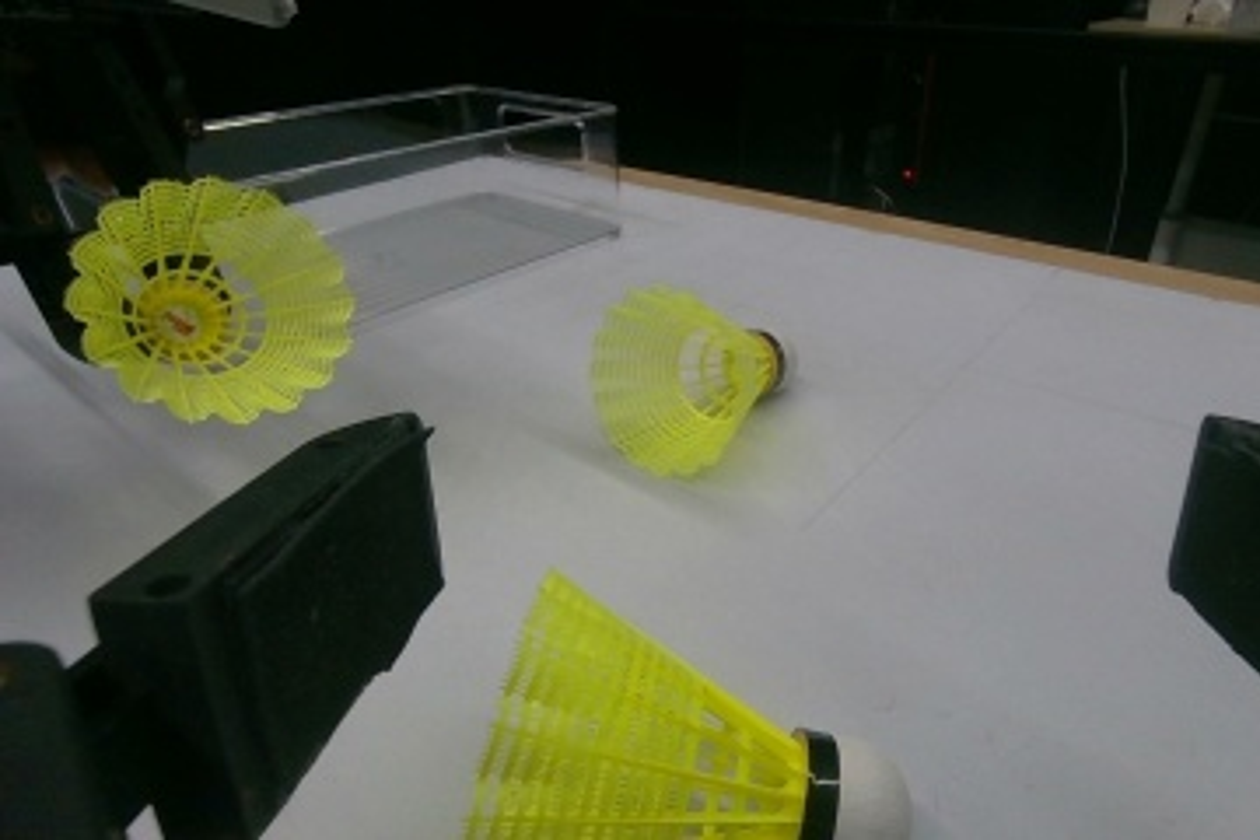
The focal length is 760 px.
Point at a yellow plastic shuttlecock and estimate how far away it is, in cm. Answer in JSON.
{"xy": [687, 365], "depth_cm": 30.4}
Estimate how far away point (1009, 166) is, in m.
1.75
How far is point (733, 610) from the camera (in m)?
0.21
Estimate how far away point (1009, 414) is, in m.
0.30
